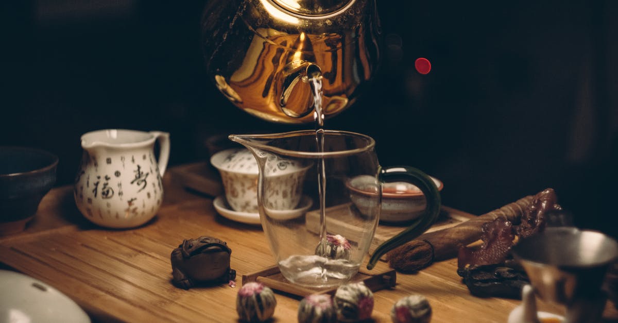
(1) What is the real-world size of the white dish at 254,217 at its longest?
Solution: ~8.5 cm
(2) Next: overall length of the small ceramic bowl at 247,180.
Solution: ~8.5 cm
(3) Camera distance of the white ceramic creamer pitcher at 121,176?
Solution: ~89.0 cm
(4) gripper aperture needed for the white ceramic creamer pitcher at 121,176?
Solution: ~8.8 cm
(5) depth from camera for the small ceramic bowl at 247,180
Solution: ~90.7 cm
